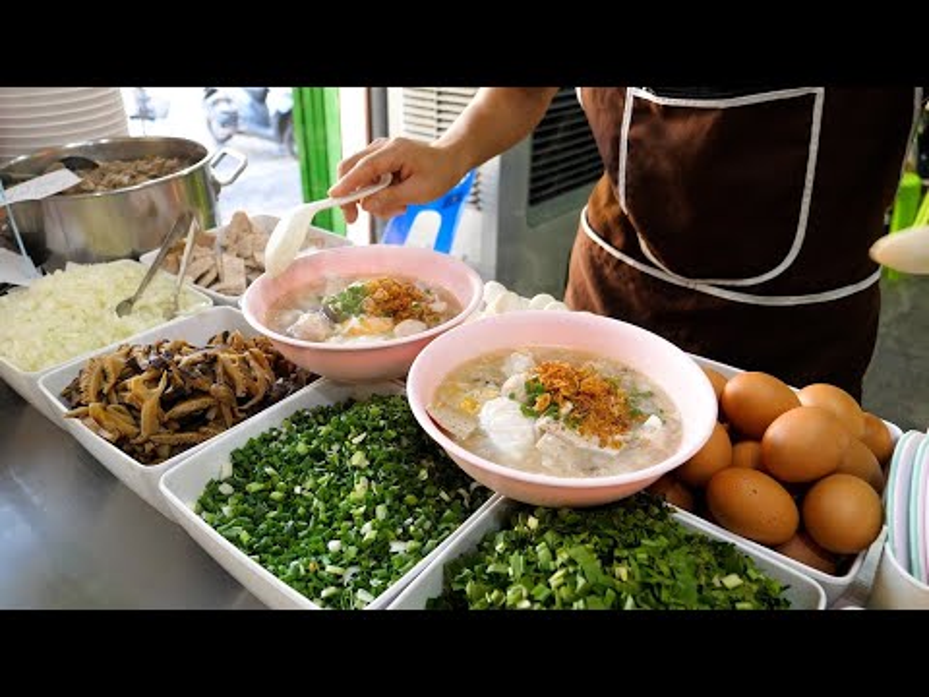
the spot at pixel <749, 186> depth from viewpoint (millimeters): 740
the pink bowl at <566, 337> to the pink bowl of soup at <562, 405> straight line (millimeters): 77
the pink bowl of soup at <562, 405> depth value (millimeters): 580
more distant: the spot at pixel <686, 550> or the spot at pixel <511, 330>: spot at pixel <511, 330>
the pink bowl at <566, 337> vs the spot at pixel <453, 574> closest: spot at pixel <453, 574>
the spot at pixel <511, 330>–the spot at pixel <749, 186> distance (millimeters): 235
